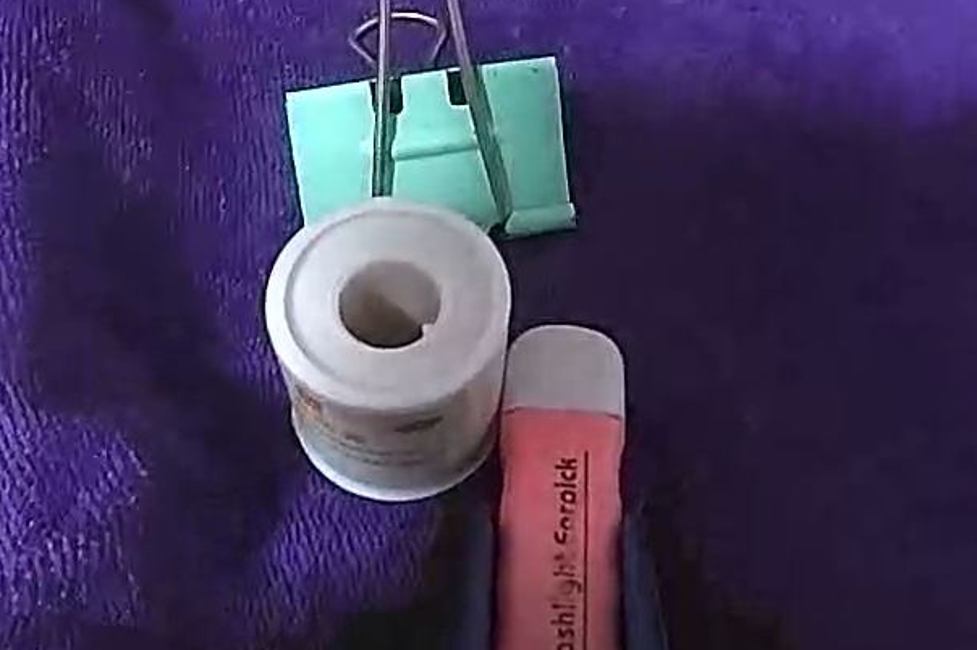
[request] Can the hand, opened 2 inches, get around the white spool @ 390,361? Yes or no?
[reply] yes
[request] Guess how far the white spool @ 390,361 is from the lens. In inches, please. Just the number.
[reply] 4.3
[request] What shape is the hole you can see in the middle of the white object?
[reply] The hole is round.
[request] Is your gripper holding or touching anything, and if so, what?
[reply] It looks like I have a pinkish-red item with a pale end and black lettering between my dark fingers.
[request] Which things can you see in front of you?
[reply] A green binder clip, a white spool, a pinkish-red item with lettering, and a purple cloth
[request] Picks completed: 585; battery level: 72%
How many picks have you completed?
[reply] 585 picks
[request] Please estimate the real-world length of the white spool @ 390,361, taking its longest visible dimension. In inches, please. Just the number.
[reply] 1.6
